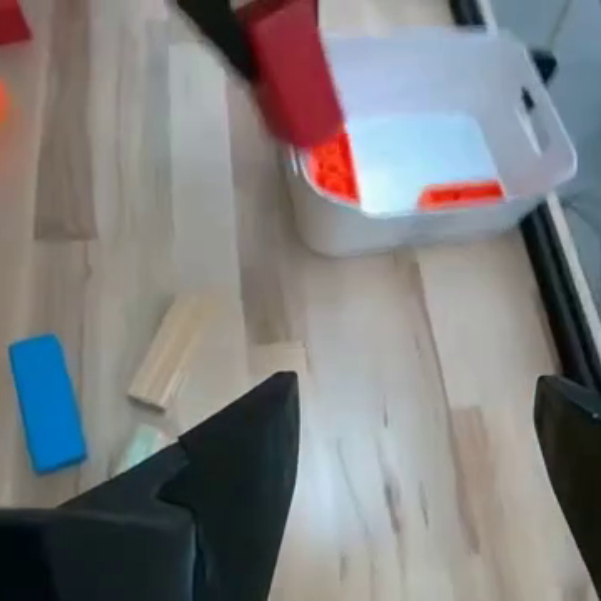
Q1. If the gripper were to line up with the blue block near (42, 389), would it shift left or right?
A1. left

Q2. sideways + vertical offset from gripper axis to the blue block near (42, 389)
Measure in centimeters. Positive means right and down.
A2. -19.9, 9.8

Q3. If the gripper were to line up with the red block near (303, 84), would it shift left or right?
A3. left

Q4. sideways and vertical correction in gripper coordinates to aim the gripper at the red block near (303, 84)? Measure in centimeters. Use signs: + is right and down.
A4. -4.1, -6.3

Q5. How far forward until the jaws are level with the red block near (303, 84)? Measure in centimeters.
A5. 15.9

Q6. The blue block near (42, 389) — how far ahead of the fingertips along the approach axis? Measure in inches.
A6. 6.9

